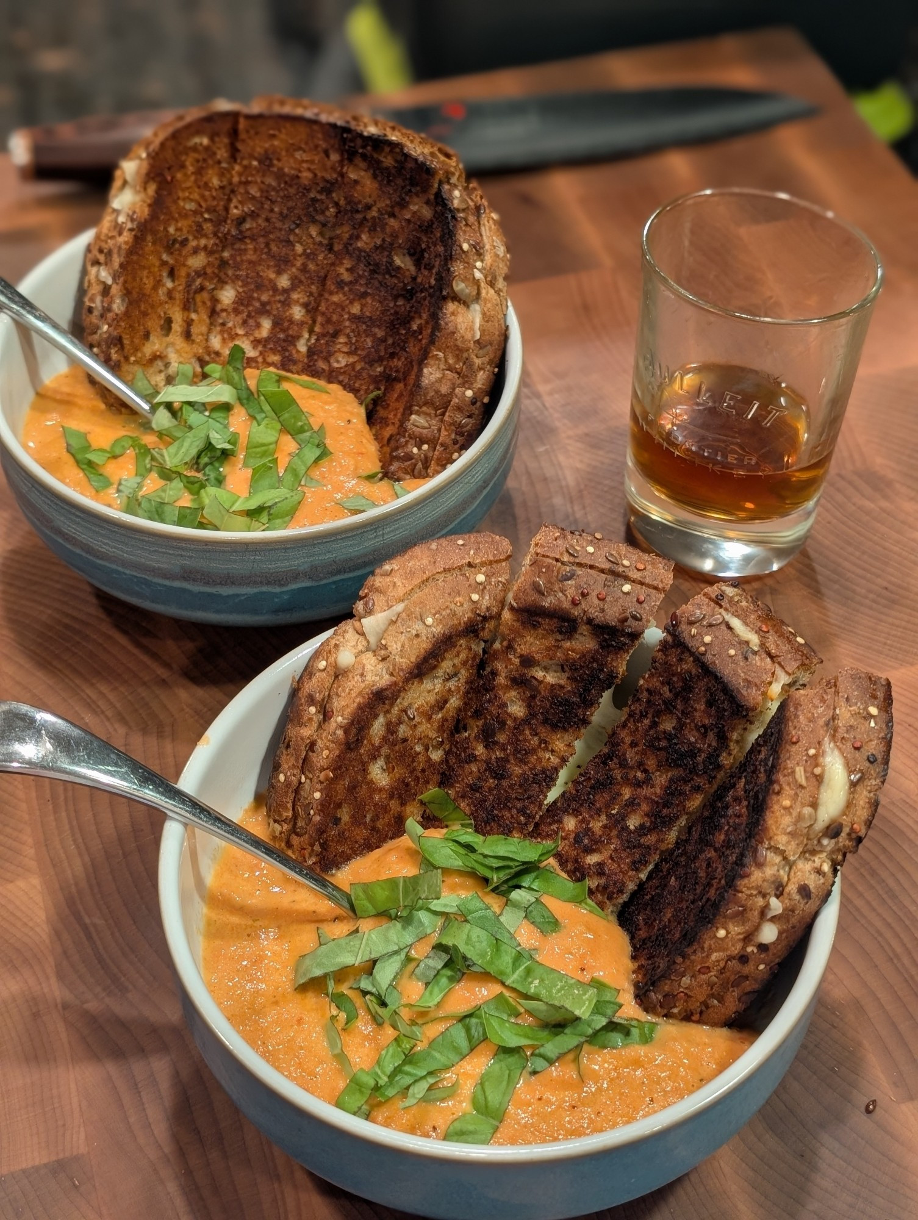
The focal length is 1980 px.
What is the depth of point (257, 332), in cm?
60.2
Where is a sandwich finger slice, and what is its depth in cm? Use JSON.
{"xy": [770, 856], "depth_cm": 44.8}
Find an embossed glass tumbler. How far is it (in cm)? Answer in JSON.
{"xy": [742, 372], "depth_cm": 57.2}
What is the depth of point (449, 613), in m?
0.489
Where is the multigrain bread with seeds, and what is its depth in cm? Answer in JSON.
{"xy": [307, 265], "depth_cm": 60.0}
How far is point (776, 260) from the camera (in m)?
0.600
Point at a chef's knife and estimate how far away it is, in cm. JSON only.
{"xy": [474, 128], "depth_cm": 71.5}
